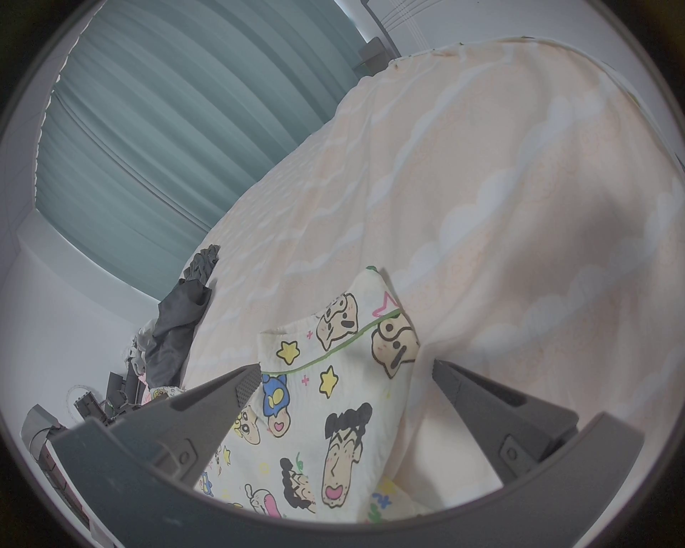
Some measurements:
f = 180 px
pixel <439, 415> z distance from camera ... 6.9 centimetres.
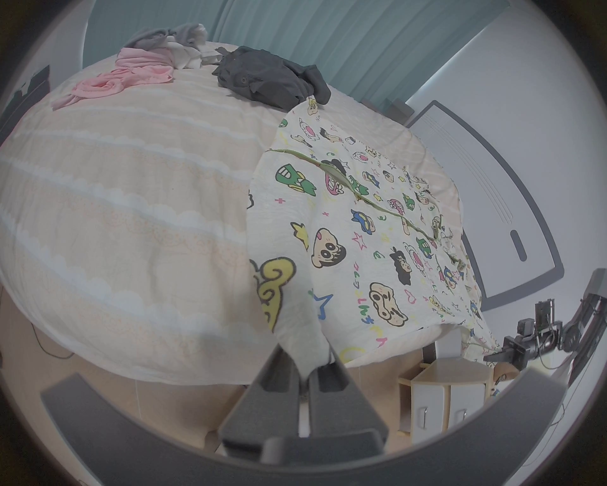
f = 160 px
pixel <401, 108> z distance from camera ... 107.2 centimetres.
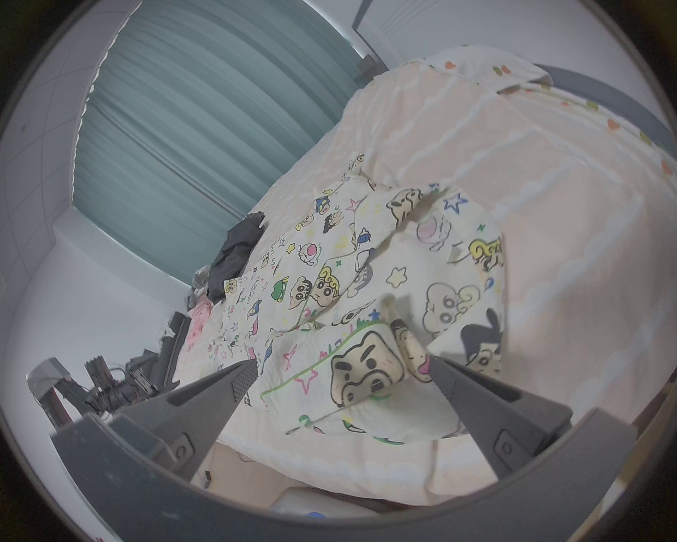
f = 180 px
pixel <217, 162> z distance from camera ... 127.2 centimetres.
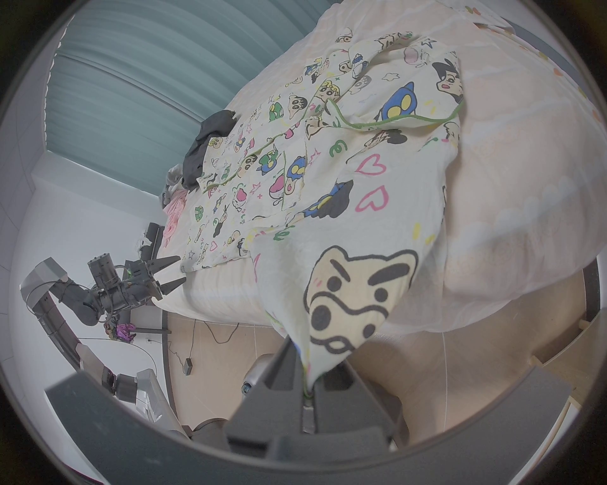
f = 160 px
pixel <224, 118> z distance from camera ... 46.9 centimetres.
